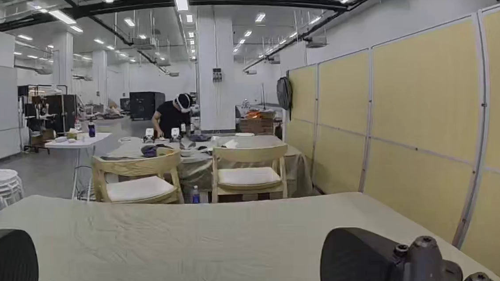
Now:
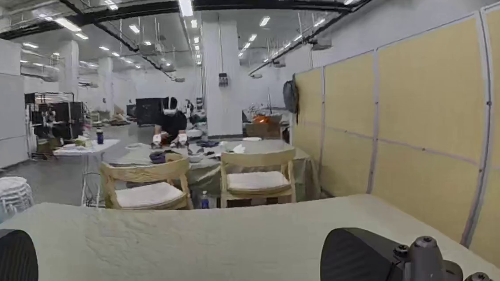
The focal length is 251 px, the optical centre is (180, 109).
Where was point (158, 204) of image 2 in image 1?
[149, 198]
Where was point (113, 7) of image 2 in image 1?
[108, 0]
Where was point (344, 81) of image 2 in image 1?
[338, 79]
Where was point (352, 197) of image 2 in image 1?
[344, 195]
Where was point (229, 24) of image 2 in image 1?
[224, 19]
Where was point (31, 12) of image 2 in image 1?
[26, 3]
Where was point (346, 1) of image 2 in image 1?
[343, 0]
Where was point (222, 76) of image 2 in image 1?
[216, 71]
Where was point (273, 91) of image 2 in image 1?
[266, 87]
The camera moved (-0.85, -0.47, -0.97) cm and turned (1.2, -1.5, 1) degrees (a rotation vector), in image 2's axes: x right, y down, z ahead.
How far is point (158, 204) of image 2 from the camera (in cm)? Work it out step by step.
In image 1: (149, 198)
Lens distortion: small
Corrected for the turn = (149, 198) rotated by (-1.2, 1.5, -1) degrees = (157, 204)
Disparity in x = 157 - 158 = -1 px, too small to triangulate
Estimated depth: about 150.3 cm
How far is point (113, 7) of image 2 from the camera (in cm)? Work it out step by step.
In image 1: (108, 0)
Lens distortion: too large to triangulate
Estimated depth: about 675.4 cm
